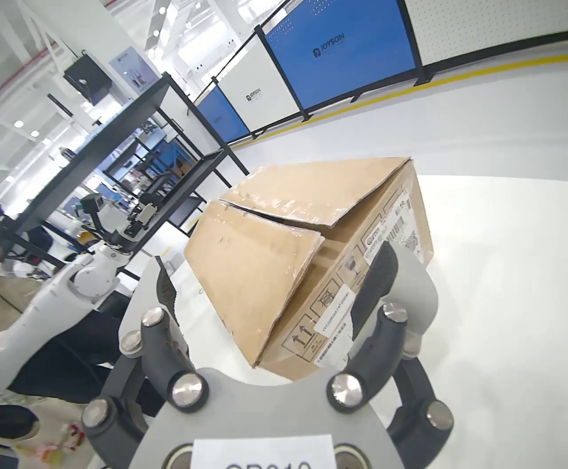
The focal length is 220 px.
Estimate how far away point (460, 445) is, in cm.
18.0
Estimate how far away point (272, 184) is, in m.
0.326
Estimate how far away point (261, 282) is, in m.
0.202
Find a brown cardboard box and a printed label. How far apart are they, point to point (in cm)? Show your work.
Brown cardboard box: at (281, 256), depth ≈ 19.6 cm
Printed label: at (334, 313), depth ≈ 20.0 cm
Difference in the image plane ≈ 7.2 cm
Depth difference = 20.0 - 19.6 = 0.4 cm
Straight-line distance = √(difference in the image plane² + depth difference²) = √(7.2² + 0.4²) = 7.2 cm
